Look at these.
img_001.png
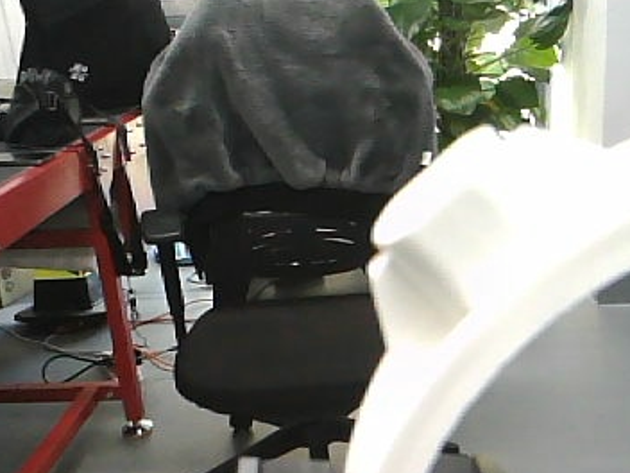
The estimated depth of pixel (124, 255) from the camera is 2.2 m.
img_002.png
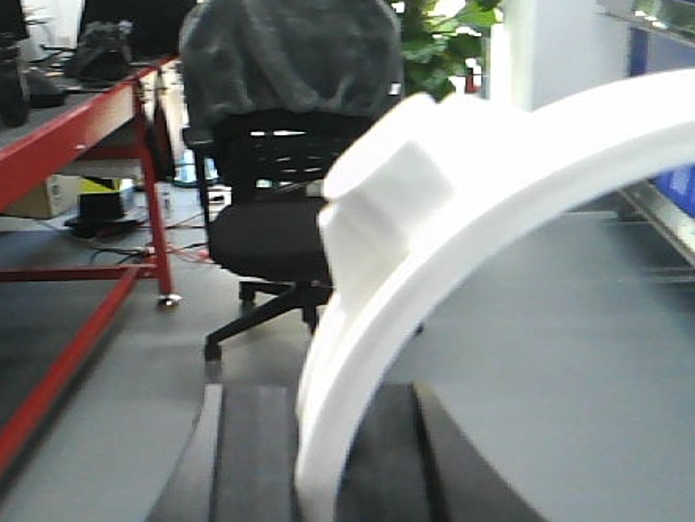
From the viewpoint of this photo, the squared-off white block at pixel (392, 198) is 0.1 m away.
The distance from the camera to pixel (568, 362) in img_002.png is 2.1 m.
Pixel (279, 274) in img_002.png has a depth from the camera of 2.0 m.
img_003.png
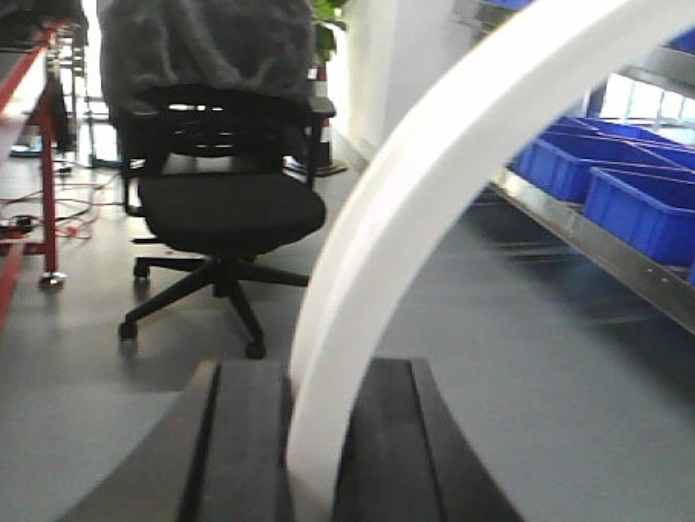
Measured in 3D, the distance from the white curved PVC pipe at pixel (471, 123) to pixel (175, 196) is 2.0 m.
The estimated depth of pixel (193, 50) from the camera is 2.1 m.
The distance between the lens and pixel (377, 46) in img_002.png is 2.2 m.
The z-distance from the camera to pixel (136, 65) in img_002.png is 2.4 m.
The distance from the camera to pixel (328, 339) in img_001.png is 1.8 m.
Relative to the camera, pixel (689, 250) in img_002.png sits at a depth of 2.0 m.
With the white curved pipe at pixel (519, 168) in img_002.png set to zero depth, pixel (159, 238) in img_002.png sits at 2.4 m.
